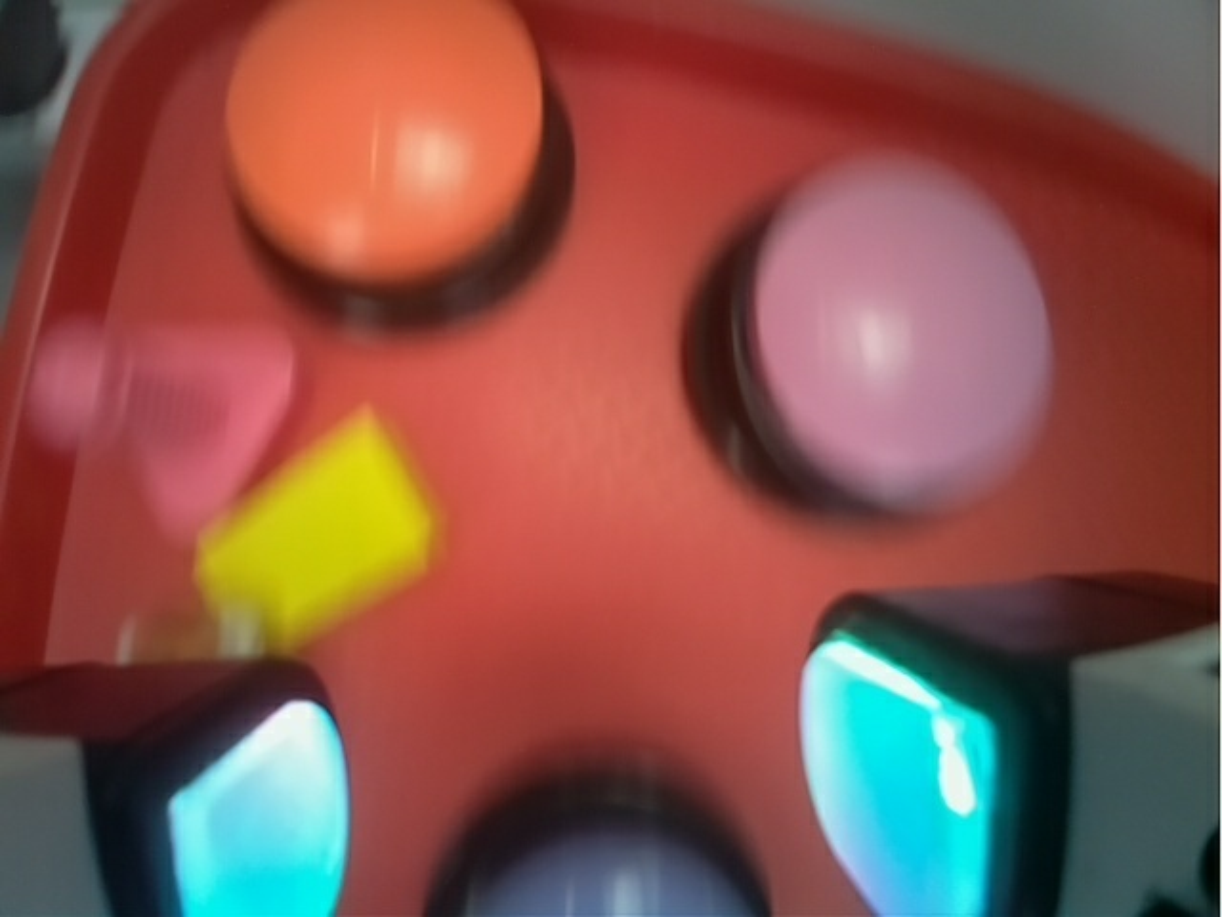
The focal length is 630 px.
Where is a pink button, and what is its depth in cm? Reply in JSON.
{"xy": [896, 335], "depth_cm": 14.1}
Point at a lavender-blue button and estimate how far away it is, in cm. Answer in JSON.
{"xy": [602, 870], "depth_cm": 13.0}
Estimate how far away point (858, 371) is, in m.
0.140
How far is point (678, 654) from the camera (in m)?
0.167
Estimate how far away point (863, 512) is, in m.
0.172
